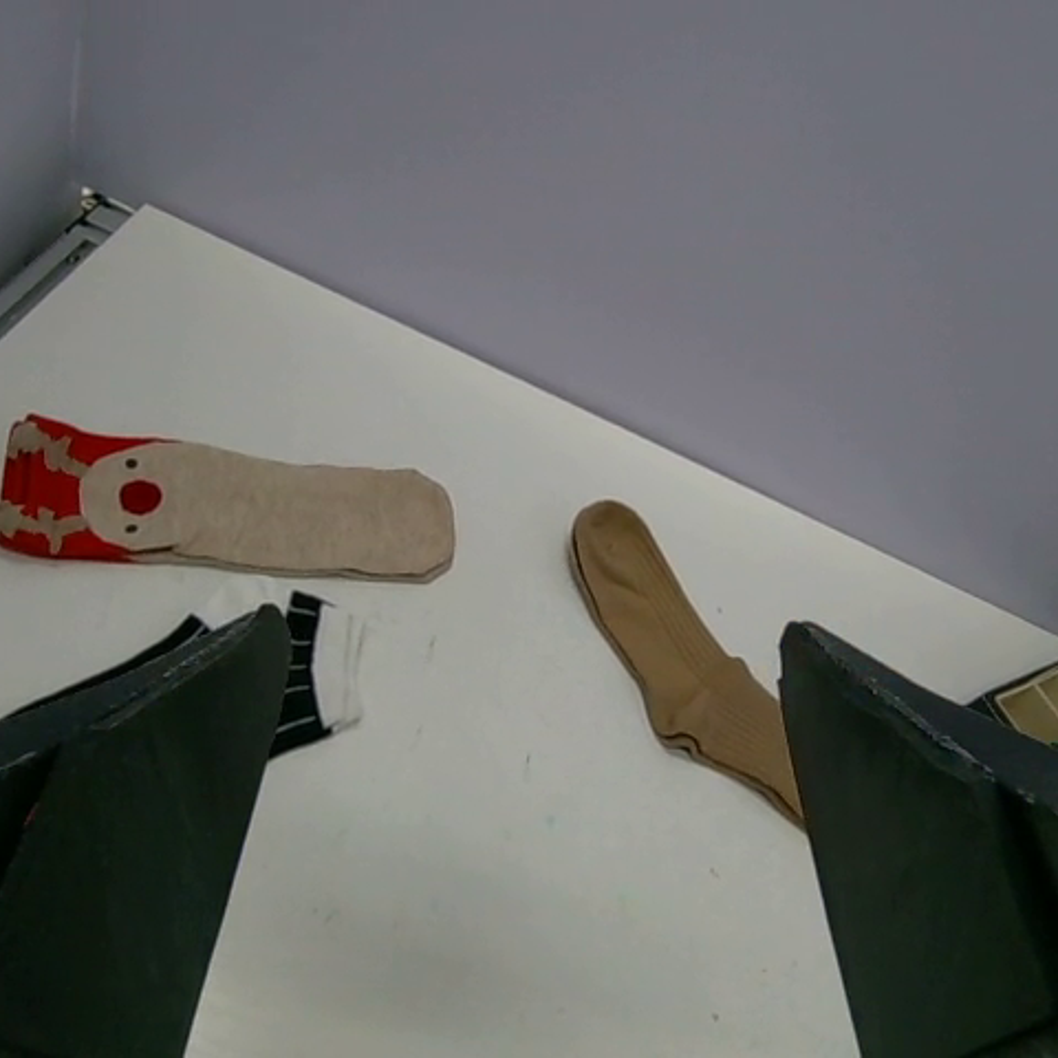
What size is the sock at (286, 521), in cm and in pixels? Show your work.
Real size ≈ 24.2 cm
Opposite edges: (3, 480), (452, 546)
Size in the image = √((452 - 3)² + (546 - 480)²) = 454 px
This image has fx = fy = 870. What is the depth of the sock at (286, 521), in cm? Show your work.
Depth = focal length × real size / size in the image = 870 × 24.2 / 454 = 46.4 cm
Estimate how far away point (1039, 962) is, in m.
0.068
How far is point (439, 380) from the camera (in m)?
0.641
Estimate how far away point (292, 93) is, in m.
0.553
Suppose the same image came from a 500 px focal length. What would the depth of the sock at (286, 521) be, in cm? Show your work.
Depth = focal length × real size / size in the image = 500 × 24.2 / 454 = 26.7 cm
